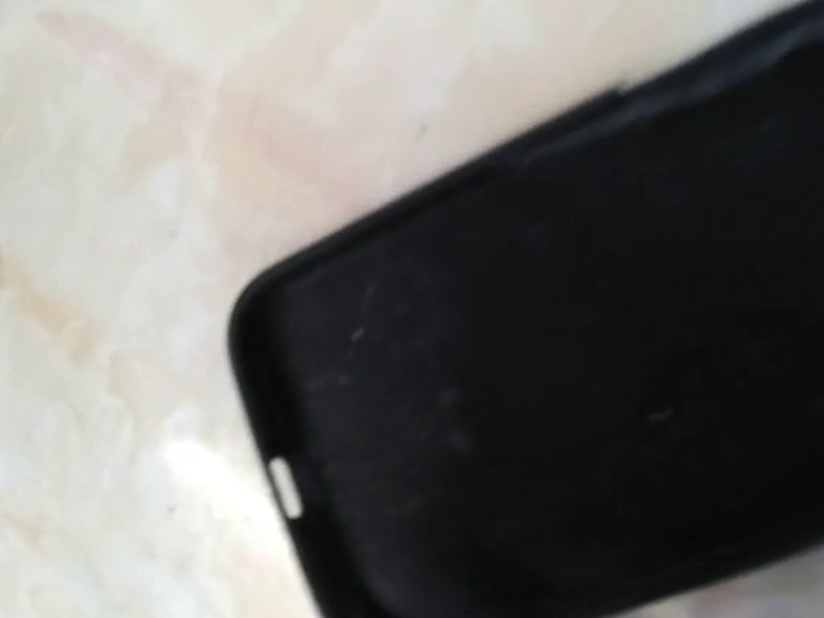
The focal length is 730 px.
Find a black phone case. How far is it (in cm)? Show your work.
Location: (562, 388)
Opposite edges: (525, 135), (707, 582)
Span in the image = sqrt((707 - 525)**2 + (582 - 135)**2) = 483 px
Physical span ~ 8.1 cm
Distance = focal length * physical span / span in the image = 730 * 8.1 / 483 = 12.2 cm
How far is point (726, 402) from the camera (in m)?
0.109
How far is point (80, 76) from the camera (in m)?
0.163
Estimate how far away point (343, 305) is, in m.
0.135
